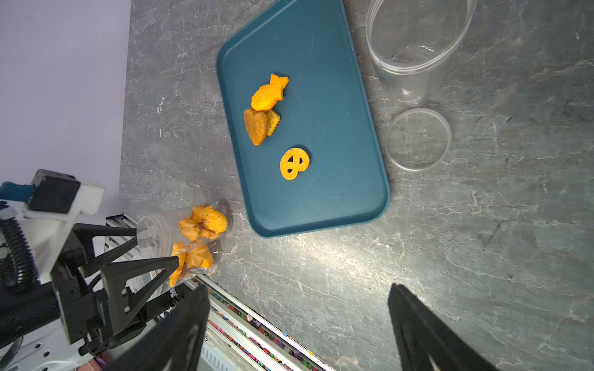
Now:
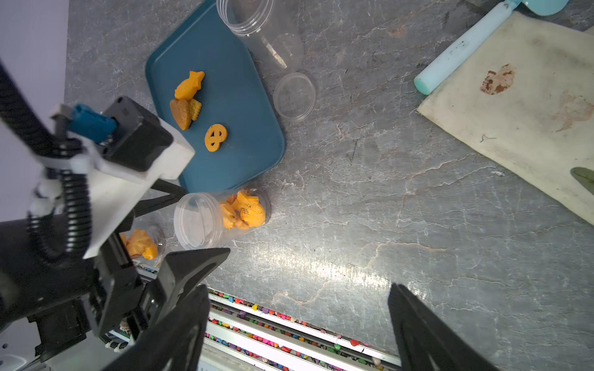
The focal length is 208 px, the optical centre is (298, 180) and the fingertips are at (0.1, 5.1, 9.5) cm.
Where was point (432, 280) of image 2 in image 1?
out of view
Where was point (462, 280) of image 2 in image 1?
out of view
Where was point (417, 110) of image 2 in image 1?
out of view
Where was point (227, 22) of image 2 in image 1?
[374, 51]
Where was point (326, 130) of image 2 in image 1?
[453, 194]
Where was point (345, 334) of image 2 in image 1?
out of view
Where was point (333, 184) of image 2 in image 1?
[448, 265]
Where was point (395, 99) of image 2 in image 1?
[590, 181]
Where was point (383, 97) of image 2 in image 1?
[567, 173]
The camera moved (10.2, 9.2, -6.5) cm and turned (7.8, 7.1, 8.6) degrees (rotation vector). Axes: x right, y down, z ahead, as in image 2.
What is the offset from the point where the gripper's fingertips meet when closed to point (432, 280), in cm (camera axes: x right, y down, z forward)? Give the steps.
Same point in image 1: out of view, so can't triangulate
Depth ≈ 26.2 cm
Right of the camera ≈ 16.9 cm
Down from the camera ≈ 11.8 cm
From the fingertips = (right, down, depth) - fingertips = (16.9, 11.8, 26.2) - (0.1, 5.1, 9.5) = (16.8, 6.7, 16.7) cm
Is that point where the fingertips would close? no
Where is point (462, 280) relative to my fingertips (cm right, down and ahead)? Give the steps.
Same point in image 1: out of view, so can't triangulate
Depth ≈ 25.2 cm
Right of the camera ≈ 19.9 cm
Down from the camera ≈ 11.4 cm
From the fingertips = (right, down, depth) - fingertips = (19.9, 11.4, 25.2) - (0.1, 5.1, 9.5) = (19.8, 6.3, 15.7) cm
Is that point where the fingertips would close? no
